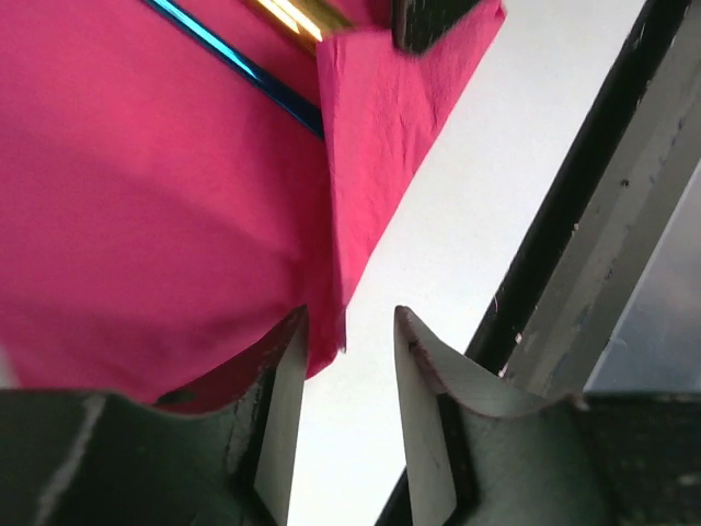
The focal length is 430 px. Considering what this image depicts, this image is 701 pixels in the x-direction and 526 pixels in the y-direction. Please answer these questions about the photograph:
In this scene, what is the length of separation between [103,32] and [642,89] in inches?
11.80

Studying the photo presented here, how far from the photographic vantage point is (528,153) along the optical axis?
0.22 m

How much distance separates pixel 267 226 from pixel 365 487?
0.15 m

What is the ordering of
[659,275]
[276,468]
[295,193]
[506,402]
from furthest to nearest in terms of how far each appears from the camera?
[659,275] → [295,193] → [276,468] → [506,402]

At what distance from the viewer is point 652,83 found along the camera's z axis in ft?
0.88

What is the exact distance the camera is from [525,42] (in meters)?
0.20

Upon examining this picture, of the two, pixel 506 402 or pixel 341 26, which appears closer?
pixel 506 402

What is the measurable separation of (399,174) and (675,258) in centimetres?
34.1

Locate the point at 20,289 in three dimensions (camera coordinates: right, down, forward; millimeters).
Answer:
(-87, 6, 111)

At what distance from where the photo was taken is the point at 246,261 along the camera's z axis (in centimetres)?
14.5

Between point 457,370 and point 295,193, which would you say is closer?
point 457,370

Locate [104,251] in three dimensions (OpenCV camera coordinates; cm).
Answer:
(-7.0, -0.4, 11.9)

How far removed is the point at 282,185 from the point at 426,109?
0.07 m

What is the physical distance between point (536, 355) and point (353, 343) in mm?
155

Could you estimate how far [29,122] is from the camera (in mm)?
102

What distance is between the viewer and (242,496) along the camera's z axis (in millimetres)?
70

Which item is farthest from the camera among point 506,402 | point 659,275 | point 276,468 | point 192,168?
point 659,275

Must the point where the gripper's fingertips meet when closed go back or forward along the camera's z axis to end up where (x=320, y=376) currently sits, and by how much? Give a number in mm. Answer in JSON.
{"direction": "forward", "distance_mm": 33}

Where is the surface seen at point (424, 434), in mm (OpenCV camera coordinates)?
(14, 35, 88)

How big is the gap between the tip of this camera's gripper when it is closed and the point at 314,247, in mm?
30

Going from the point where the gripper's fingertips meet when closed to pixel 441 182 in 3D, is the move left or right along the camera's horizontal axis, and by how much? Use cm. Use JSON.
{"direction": "right", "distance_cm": 4.1}

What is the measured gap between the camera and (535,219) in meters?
0.25

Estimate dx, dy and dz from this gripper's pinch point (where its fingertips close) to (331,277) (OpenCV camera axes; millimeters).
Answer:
(-7, -13, 18)

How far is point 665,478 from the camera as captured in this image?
3.0 cm

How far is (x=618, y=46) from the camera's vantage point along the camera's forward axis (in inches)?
9.50

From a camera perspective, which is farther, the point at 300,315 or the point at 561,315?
the point at 561,315
